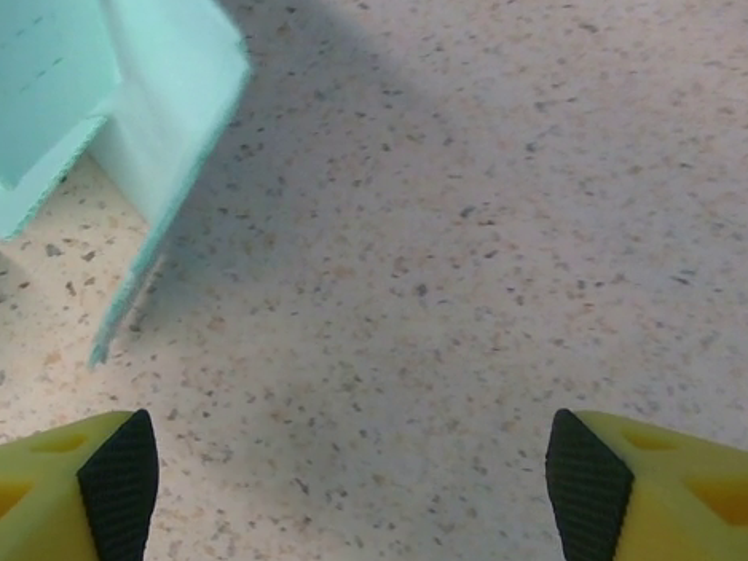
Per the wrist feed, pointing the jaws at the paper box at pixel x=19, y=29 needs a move up.
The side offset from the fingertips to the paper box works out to 5 cm to the left.
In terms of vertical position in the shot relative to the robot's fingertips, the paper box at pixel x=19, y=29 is further up.
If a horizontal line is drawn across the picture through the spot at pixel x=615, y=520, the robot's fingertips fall above it.
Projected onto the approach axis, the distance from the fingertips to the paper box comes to 3 cm.
